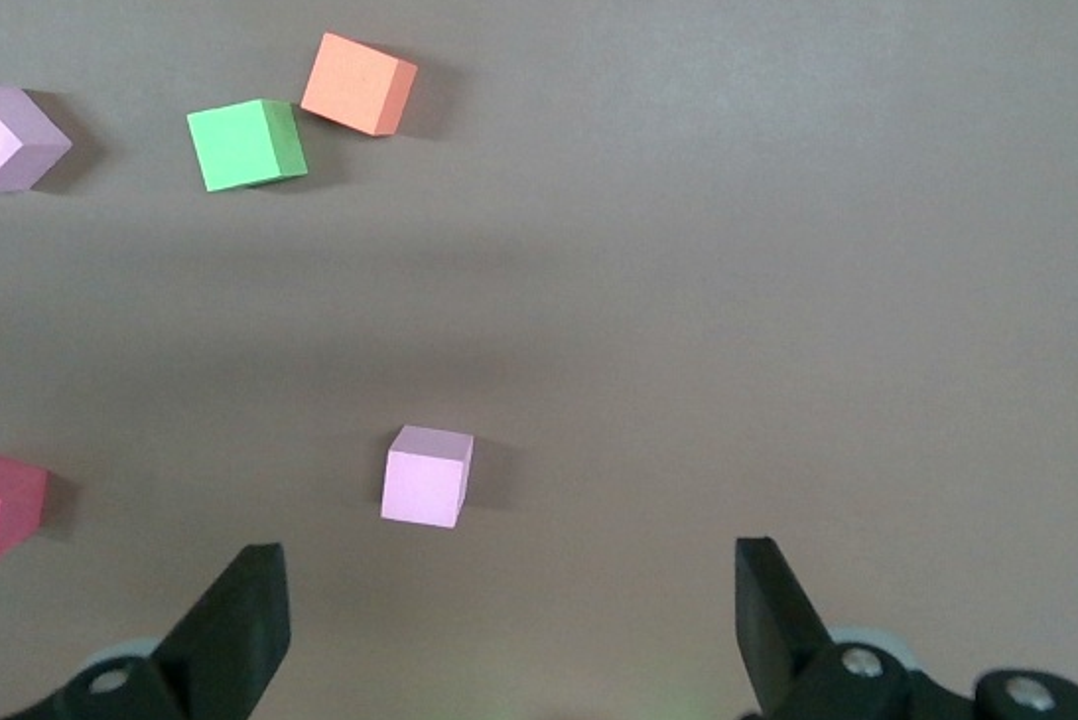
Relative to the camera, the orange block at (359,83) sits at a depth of 56.8 cm.
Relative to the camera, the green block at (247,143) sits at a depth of 57.8 cm.
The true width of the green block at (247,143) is 7.7 cm.
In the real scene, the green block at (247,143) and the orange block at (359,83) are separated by 9.8 cm, point to point.
